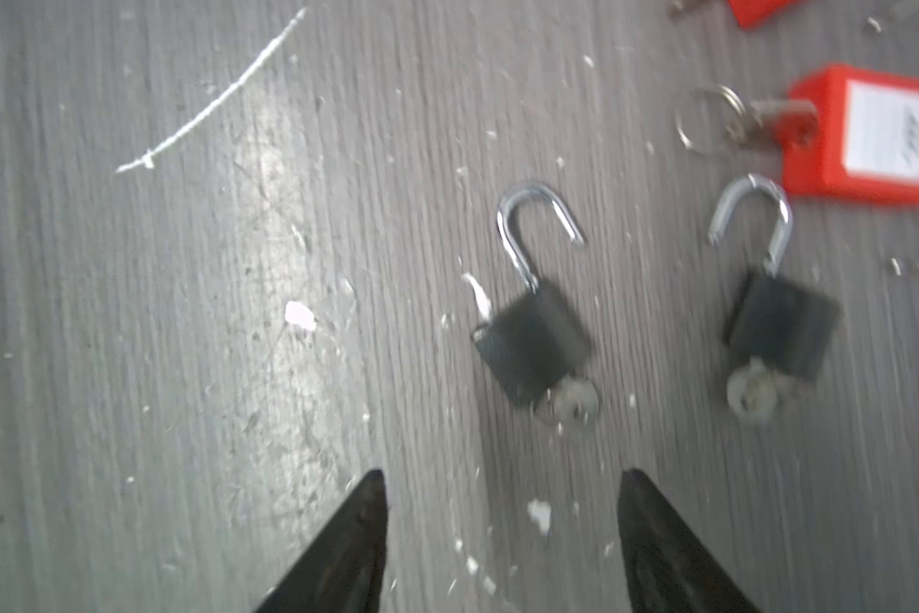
For a person standing opposite the camera and facing it, which side of the shackle @ 532,189 is the black padlock @ 782,322 on from their point of view, right or left?
(A) right (B) left
-> B
If a robot sorting these two by position mixed up its rule and ordered them left-to-right instead of right-to-left, which comes first, the shackle @ 532,189 or the black padlock @ 782,322?
(A) the shackle (B) the black padlock
-> A
